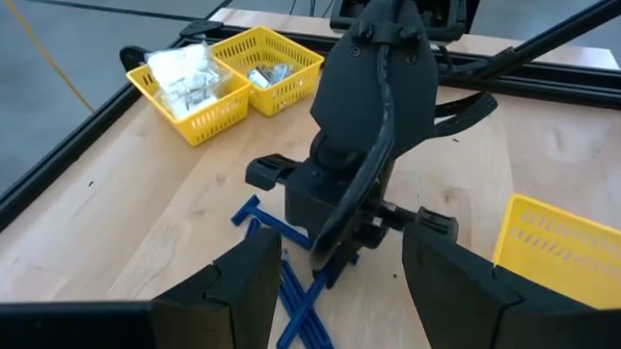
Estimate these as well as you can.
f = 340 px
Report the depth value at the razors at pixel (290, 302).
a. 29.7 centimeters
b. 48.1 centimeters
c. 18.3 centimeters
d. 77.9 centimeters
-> a
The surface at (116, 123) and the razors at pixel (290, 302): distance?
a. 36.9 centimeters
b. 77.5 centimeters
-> a
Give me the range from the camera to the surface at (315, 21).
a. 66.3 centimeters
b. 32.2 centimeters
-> a
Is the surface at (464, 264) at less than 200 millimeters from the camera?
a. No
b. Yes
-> b
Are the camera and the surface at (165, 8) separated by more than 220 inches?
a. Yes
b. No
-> b
